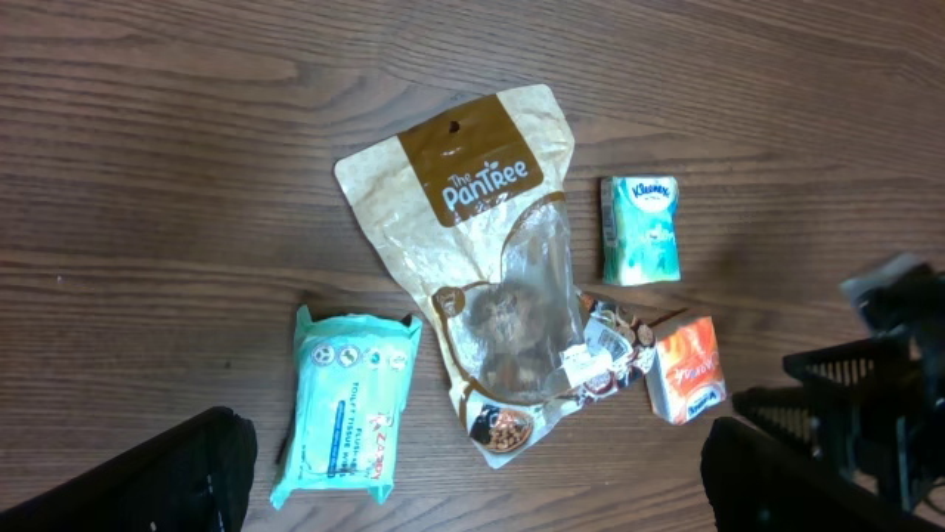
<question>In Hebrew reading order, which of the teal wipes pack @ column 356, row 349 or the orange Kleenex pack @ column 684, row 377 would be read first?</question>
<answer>The orange Kleenex pack.</answer>
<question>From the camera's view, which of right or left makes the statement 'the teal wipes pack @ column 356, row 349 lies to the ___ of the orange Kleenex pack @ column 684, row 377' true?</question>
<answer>Left.</answer>
